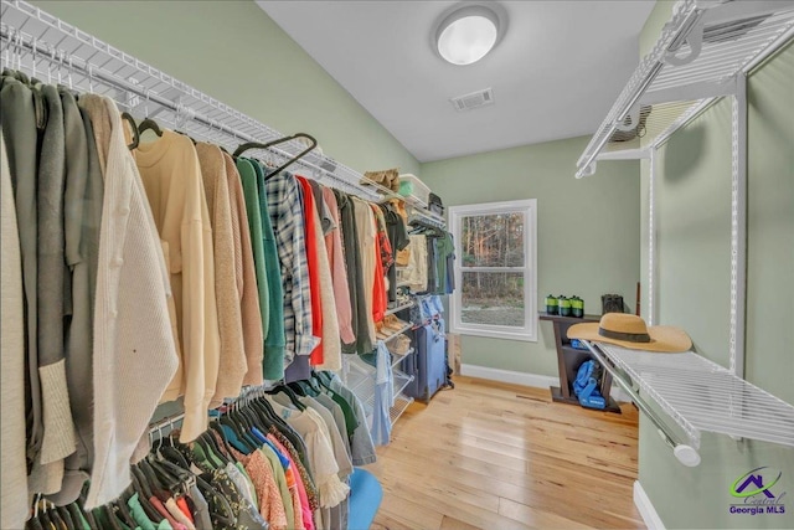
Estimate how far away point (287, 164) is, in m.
0.88
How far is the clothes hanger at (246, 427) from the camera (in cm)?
103.4
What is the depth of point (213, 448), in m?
0.91
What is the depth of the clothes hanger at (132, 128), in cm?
63.9
